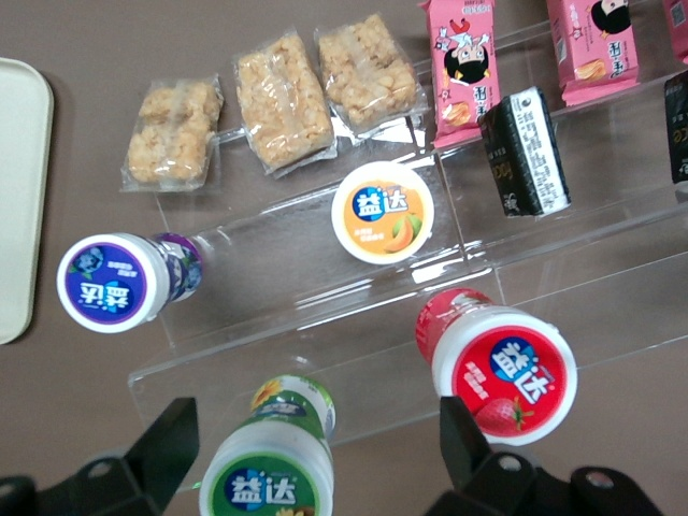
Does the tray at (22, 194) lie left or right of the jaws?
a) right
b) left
b
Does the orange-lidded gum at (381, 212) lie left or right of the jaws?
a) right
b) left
a
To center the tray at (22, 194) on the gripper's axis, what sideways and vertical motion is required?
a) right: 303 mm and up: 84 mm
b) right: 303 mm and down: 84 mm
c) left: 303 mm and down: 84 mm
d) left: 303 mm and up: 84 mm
d
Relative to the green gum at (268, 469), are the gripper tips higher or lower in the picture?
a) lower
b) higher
b
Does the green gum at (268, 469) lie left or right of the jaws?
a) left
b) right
a
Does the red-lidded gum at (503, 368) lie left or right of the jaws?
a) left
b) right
b
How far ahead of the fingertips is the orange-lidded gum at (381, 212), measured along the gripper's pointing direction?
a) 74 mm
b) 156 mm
a
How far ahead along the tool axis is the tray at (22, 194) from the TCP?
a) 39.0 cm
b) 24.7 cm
b
